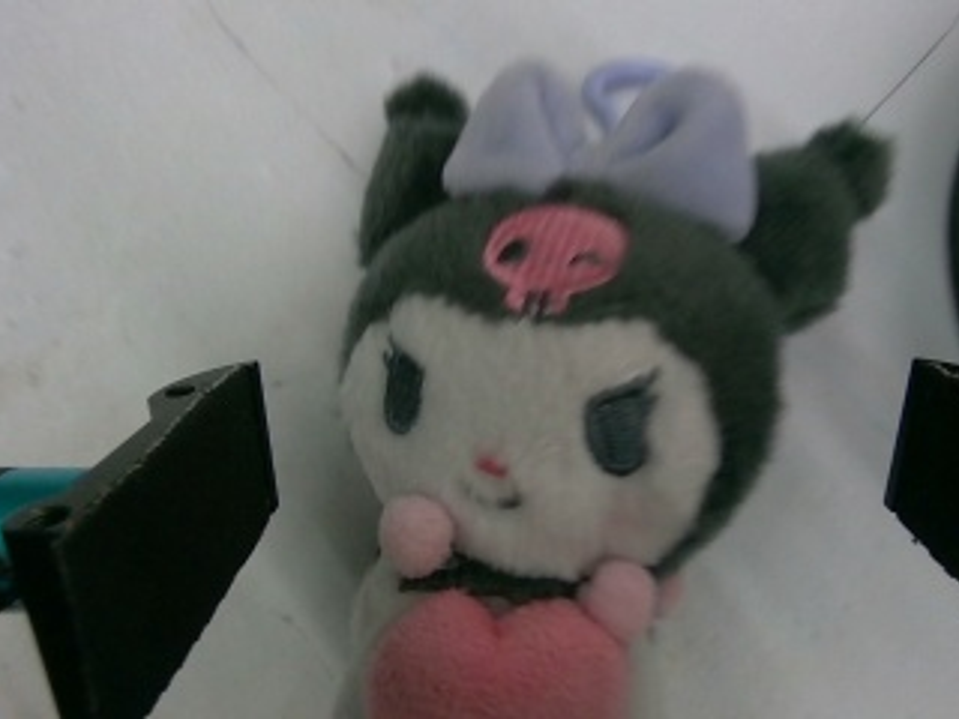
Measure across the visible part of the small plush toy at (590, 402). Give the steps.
Actual size ≈ 6.0 cm
Endpoints: (344, 370), (772, 427)
Apparent size = √((772 - 344)² + (427 - 370)²) = 432 px
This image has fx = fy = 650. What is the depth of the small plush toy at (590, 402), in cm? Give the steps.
Distance = focal length × actual size / apparent size = 650 × 6.0 / 432 = 9.0 cm
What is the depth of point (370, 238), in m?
0.114
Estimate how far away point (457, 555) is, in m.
0.082
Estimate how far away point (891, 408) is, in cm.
12.9
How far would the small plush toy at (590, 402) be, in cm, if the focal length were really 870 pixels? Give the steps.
Distance = focal length × actual size / apparent size = 870 × 6.0 / 432 = 12.1 cm
